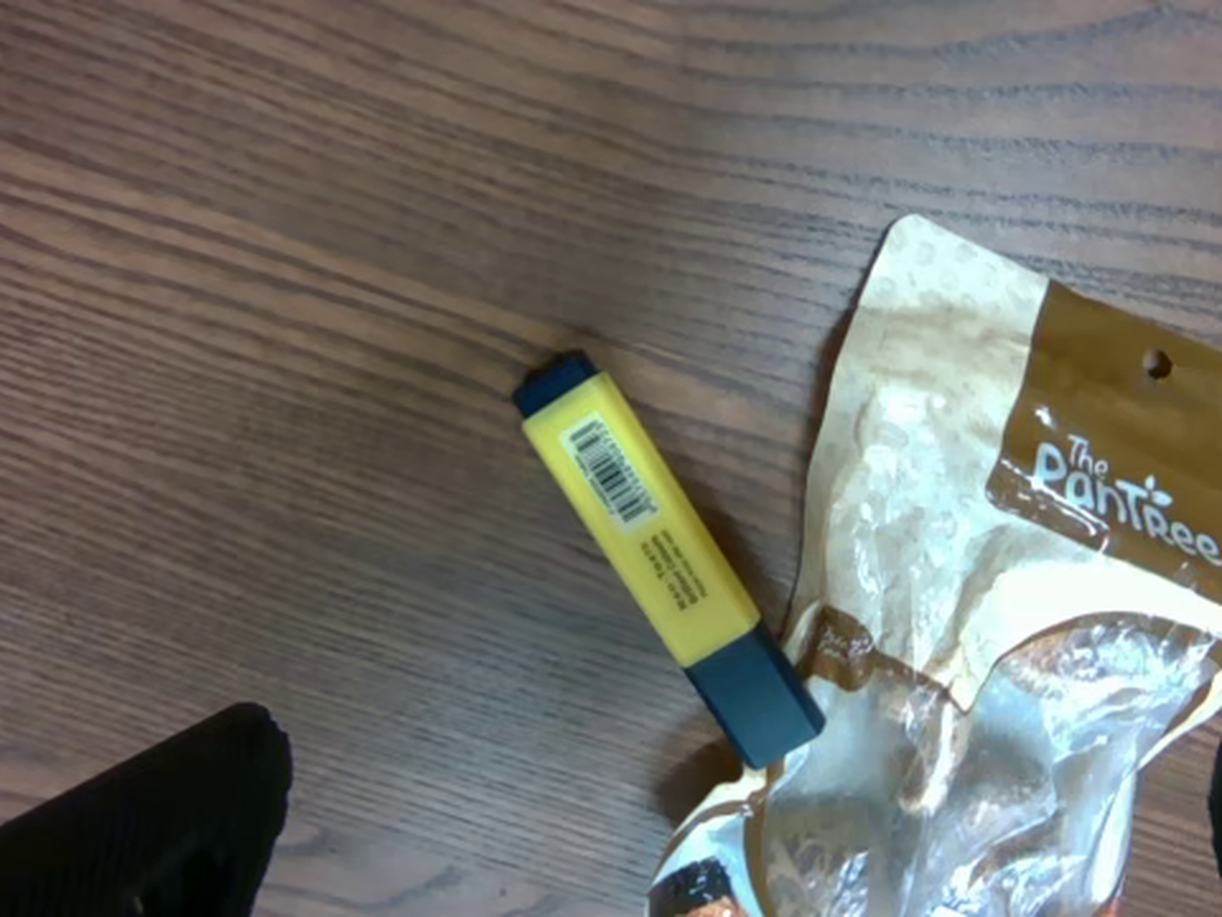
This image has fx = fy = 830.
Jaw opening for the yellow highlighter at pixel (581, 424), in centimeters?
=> 2.4 centimeters.
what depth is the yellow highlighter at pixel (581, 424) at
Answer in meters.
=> 0.203 meters.
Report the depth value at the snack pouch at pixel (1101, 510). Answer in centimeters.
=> 19.6 centimeters.
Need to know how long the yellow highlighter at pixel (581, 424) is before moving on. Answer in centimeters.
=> 11.6 centimeters.
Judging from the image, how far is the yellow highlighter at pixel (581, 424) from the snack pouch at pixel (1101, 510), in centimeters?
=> 12.7 centimeters.
